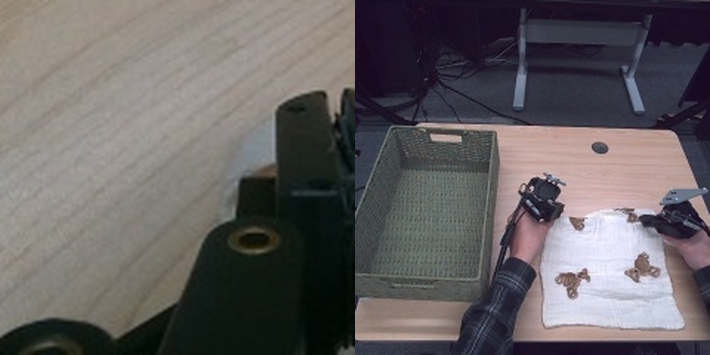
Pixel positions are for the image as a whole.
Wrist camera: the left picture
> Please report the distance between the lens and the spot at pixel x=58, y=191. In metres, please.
0.138 meters.
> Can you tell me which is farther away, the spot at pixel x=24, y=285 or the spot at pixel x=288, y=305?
The spot at pixel x=24, y=285.
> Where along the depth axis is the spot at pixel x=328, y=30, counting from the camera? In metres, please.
0.150 meters.
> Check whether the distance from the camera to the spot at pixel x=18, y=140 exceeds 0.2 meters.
No.
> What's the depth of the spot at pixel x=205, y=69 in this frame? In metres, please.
0.147 meters.
